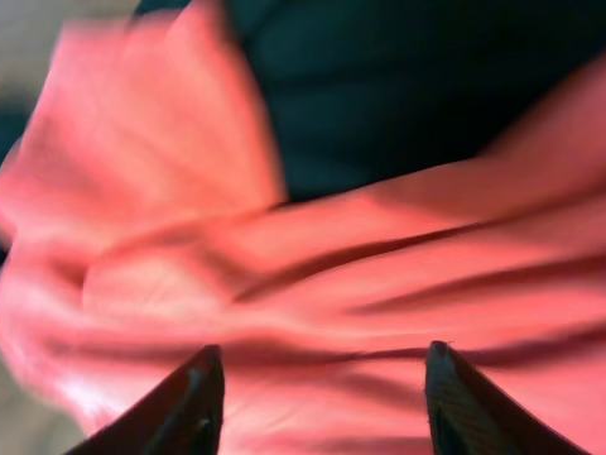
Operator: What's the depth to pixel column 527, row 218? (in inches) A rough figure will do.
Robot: 7 in
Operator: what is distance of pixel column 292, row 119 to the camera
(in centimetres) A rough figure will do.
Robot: 21 cm
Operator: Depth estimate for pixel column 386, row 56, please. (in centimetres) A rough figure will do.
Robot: 19 cm
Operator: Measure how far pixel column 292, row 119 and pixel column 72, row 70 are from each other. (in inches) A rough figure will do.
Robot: 6 in
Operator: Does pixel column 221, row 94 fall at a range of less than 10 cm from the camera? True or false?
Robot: false
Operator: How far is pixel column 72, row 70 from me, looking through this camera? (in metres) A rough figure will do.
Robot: 0.25 m
